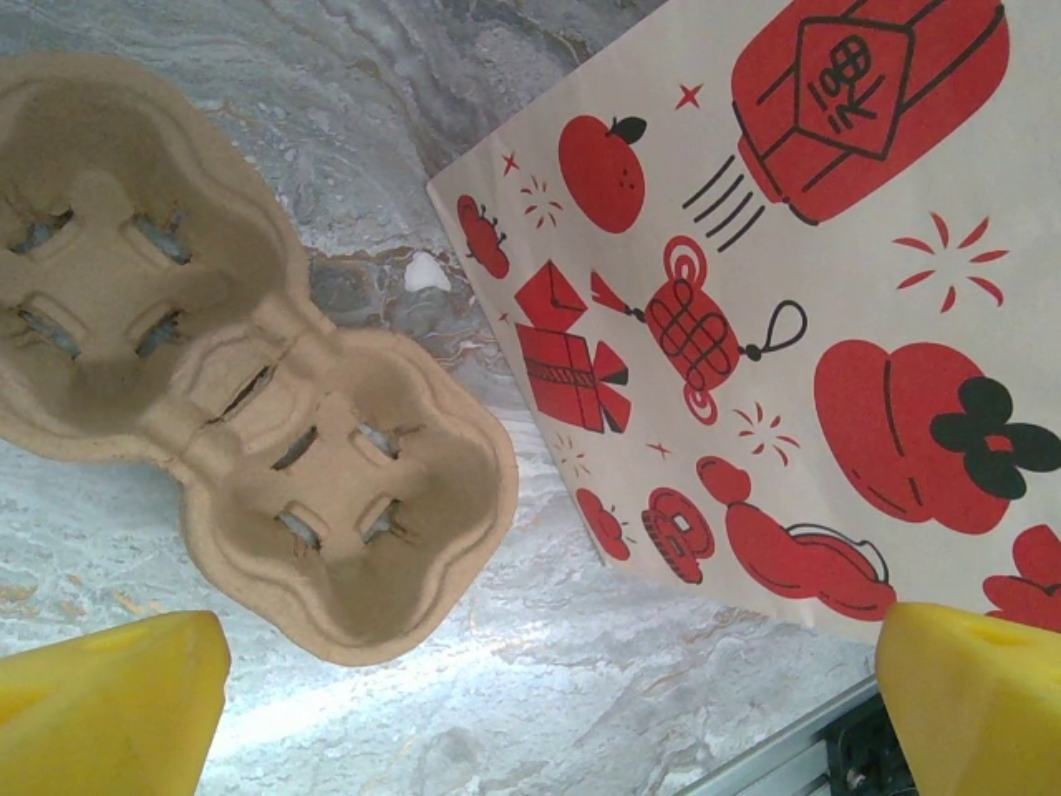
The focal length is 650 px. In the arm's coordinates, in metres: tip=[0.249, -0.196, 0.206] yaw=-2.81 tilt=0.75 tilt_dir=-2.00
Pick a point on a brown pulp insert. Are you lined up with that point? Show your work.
Brown pulp insert: at (348, 480)
Where the gripper would land if it went straight down: (289, 521)
Gap right in the picture: about 0.023 m
Gap up in the picture: about 0.015 m
Picture right, in the arm's axes = (cos(yaw), sin(yaw)) = (cos(-2.81), sin(-2.81)) = (-0.946, -0.326)
Picture up, in the arm's axes = (-sin(yaw), cos(yaw)) = (0.326, -0.946)
Move = gap right * picture right + gap up * picture up = 0.023 * (-0.946, -0.326) + 0.015 * (0.326, -0.946) = (-0.017, -0.022) m
Target = tip + move = (0.249, -0.196) + (-0.017, -0.022) = (0.232, -0.218) m
Distance to move = sqrt((-0.017)^2 + (-0.022)^2) = 0.028 m
Lined up (within 0.02 m)? 0.028 >= 0.02, so no
